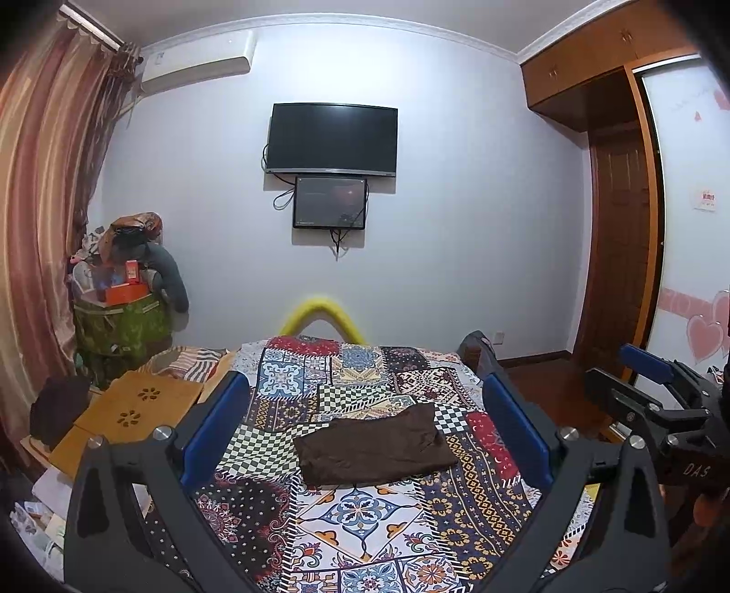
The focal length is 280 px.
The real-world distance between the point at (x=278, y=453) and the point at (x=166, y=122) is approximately 201 cm.
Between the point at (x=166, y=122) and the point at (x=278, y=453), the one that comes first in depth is the point at (x=278, y=453).
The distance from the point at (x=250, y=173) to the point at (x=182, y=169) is 49 cm.
